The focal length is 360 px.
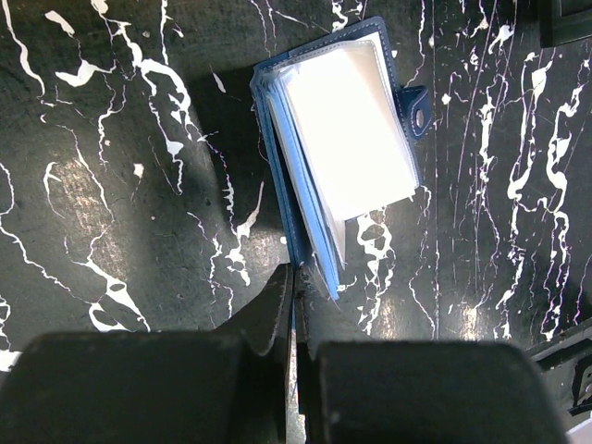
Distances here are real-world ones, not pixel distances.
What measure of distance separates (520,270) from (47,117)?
13.85 inches

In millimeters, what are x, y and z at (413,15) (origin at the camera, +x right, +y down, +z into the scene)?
(67, -120, 204)

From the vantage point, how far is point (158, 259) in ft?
0.650

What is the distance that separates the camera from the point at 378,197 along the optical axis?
7.93 inches

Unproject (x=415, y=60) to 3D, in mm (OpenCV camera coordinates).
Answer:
(71, -98, 213)

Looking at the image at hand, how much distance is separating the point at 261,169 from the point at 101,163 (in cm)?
8.0

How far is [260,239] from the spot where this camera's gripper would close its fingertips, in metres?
0.070

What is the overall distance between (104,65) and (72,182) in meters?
0.057

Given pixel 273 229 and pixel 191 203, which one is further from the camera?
pixel 273 229

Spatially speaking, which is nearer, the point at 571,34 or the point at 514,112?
the point at 571,34

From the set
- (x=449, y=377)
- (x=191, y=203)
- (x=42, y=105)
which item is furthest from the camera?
(x=191, y=203)

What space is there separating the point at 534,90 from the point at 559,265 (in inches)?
6.69

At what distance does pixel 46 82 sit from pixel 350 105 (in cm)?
13.7

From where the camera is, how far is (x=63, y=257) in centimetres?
18.1

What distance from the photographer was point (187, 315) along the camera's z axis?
0.705ft

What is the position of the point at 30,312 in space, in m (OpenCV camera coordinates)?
(-0.137, 0.045, 0.184)

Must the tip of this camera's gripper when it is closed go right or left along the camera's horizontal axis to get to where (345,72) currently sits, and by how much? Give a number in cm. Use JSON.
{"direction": "right", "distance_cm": 2.5}

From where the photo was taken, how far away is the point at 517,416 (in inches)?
1.16

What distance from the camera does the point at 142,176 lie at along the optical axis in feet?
0.596

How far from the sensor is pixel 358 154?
184 millimetres

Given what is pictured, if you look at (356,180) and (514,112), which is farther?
(514,112)

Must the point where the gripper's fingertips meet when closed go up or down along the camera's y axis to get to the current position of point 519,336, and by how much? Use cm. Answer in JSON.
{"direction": "down", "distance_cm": 8.7}

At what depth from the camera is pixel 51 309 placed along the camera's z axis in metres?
0.187

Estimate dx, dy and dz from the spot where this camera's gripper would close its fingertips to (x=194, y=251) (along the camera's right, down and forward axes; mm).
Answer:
(-56, -5, 55)

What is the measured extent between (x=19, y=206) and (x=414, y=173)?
0.664 ft

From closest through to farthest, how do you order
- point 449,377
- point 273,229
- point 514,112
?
1. point 449,377
2. point 273,229
3. point 514,112

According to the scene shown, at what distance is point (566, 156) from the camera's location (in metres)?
0.285
